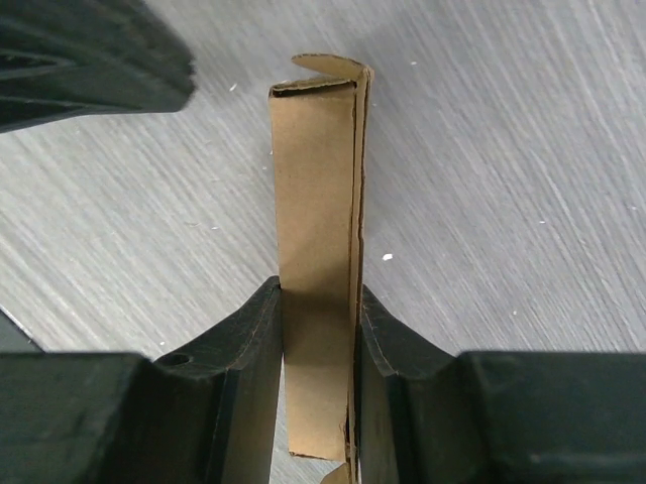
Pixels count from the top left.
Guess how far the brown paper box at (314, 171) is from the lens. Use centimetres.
10.9
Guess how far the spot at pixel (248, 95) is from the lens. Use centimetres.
18.6
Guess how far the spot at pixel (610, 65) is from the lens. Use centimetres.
18.5
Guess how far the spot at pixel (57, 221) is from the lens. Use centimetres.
20.1
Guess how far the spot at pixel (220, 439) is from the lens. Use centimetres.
6.1
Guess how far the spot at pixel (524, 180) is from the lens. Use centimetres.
20.0
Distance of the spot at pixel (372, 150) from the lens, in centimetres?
19.4
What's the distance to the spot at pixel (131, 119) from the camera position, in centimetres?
18.8
